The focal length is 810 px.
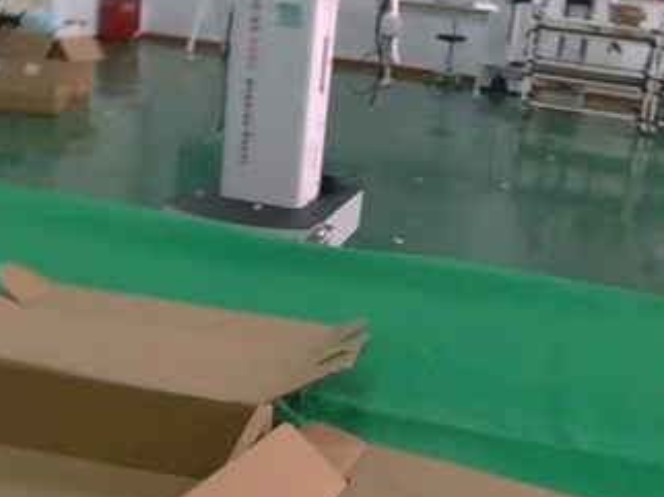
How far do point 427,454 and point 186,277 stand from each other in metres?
0.329

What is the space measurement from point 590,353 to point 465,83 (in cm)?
595.6

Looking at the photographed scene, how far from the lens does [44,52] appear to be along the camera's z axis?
4957mm

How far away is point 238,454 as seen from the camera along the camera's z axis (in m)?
0.410

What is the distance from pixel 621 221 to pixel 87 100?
130.68 inches

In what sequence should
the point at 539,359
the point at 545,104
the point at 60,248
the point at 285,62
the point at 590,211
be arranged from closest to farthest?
the point at 539,359 < the point at 60,248 < the point at 285,62 < the point at 590,211 < the point at 545,104

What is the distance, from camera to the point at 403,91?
6123 millimetres

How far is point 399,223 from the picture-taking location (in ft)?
11.246

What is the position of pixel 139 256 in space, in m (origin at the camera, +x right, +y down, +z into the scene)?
(-0.183, 0.007, 0.790)

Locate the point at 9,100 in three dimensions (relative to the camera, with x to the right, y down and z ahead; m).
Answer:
(-1.887, -0.876, 4.848)

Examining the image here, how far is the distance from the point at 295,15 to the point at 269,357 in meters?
2.018

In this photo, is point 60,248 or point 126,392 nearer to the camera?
point 126,392

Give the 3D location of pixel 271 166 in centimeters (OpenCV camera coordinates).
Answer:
(-19.2, -26.7, 261.6)

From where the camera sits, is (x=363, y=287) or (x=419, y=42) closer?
(x=363, y=287)

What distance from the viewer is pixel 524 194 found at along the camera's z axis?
155.82 inches

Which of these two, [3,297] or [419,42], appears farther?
[419,42]

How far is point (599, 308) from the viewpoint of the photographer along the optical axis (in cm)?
73.1

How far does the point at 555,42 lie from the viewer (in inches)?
227.55

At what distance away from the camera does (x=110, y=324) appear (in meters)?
0.636

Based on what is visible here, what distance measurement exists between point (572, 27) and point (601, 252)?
280.5 centimetres

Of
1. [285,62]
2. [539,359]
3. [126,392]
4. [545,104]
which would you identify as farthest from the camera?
[545,104]

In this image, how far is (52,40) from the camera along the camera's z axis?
497.2cm

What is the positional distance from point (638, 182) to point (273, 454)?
4.300m
